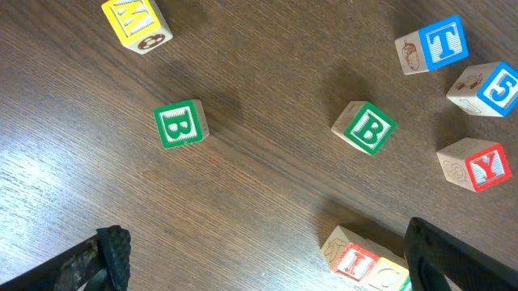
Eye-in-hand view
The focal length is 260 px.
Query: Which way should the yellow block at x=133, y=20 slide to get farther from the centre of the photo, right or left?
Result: left
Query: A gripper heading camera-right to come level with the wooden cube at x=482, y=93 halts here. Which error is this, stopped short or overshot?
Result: stopped short
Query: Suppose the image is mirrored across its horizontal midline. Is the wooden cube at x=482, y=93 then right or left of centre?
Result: right
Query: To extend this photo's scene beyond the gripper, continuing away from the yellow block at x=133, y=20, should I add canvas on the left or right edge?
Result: right
